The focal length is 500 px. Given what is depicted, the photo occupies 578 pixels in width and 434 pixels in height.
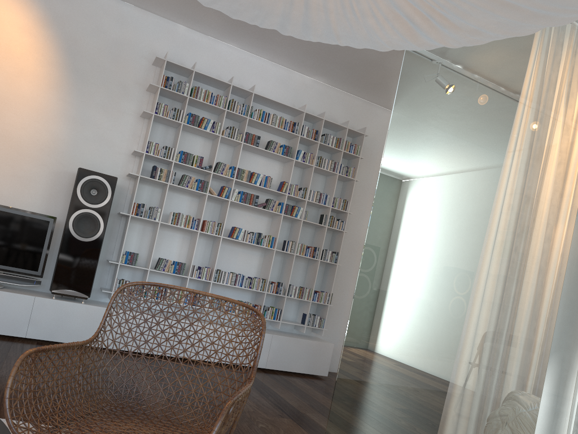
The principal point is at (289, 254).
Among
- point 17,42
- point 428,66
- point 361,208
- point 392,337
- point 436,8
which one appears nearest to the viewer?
point 436,8

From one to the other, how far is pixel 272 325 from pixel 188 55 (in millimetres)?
2541

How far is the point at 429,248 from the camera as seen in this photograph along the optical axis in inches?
83.7

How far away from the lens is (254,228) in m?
4.69

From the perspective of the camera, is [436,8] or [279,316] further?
[279,316]

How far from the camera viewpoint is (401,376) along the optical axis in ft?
6.93

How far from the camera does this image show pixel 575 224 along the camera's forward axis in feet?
5.06

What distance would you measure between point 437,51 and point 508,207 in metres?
0.98

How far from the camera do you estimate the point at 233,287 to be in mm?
4634

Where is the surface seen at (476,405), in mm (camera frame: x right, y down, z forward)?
(651, 523, 1731)

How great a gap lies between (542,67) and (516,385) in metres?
1.12

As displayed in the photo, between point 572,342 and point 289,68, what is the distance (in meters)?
3.92

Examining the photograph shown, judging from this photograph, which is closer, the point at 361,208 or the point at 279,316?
the point at 279,316

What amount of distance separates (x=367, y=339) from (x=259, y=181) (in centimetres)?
242

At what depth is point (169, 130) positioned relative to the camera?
14.2 feet

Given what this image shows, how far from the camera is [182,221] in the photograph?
420 cm

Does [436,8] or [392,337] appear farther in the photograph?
[392,337]

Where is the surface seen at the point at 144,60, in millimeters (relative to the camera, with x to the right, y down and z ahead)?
(-1217, -1638, 4212)

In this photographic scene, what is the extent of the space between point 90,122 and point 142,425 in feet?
9.69

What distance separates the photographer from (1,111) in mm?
3803

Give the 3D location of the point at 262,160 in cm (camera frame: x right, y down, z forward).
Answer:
(-25, -88, 468)

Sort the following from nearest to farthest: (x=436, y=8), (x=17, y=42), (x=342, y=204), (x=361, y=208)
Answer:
1. (x=436, y=8)
2. (x=17, y=42)
3. (x=342, y=204)
4. (x=361, y=208)

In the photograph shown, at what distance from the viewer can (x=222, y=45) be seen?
4478mm
